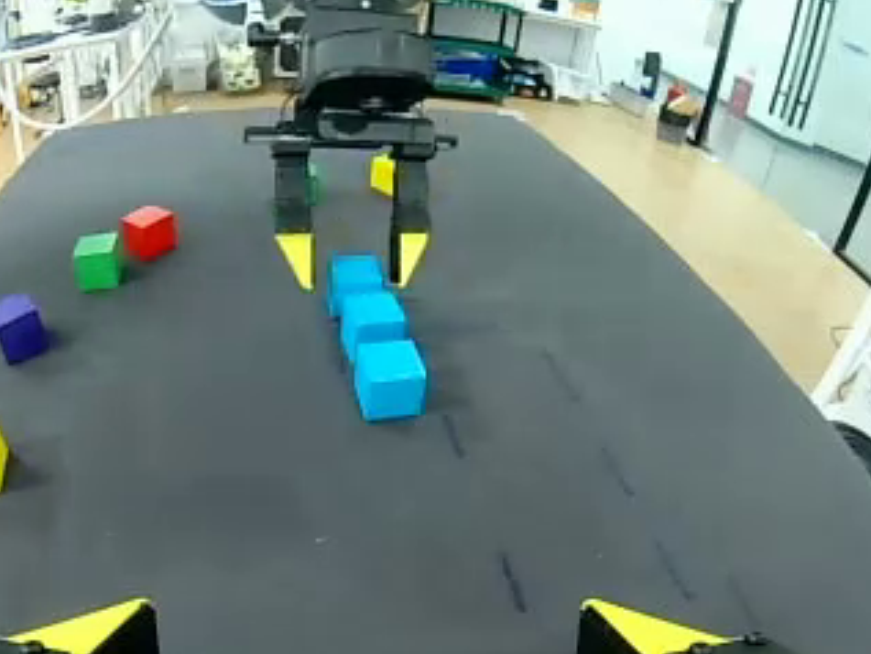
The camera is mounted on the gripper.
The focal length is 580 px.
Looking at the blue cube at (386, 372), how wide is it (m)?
My estimate is 0.036 m.
